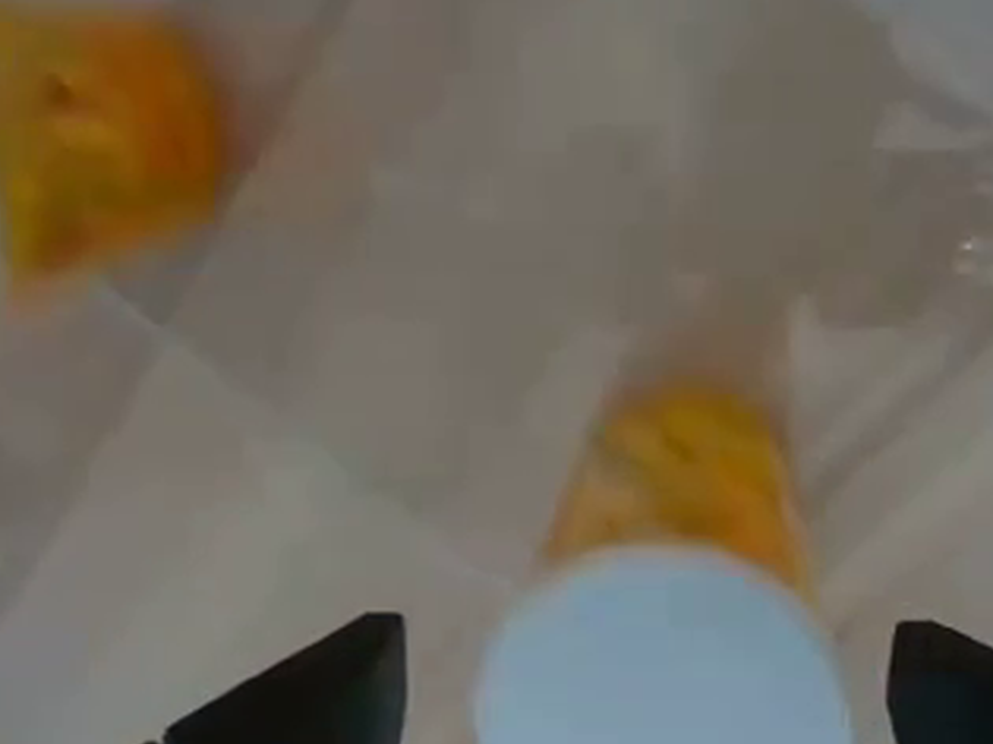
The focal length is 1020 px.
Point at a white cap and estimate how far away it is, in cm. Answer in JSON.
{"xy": [663, 707], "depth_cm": 10.8}
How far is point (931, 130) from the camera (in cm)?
14.9
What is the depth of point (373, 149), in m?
0.165
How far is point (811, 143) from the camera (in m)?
0.153
